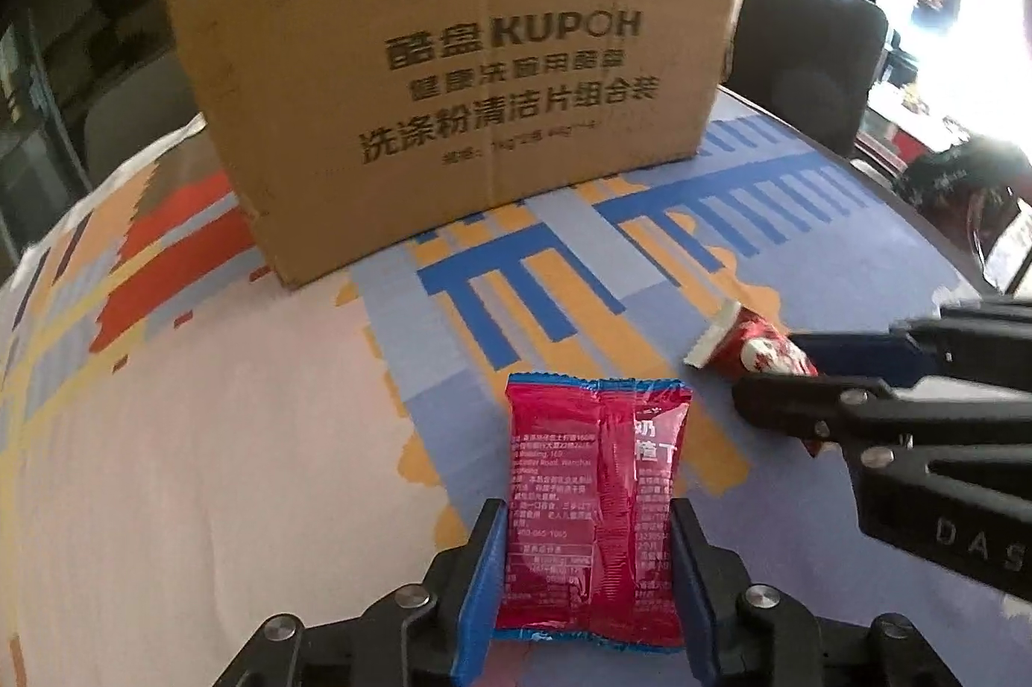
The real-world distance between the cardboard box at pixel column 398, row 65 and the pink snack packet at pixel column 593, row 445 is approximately 14 cm.
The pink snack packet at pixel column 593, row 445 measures 4 cm across.
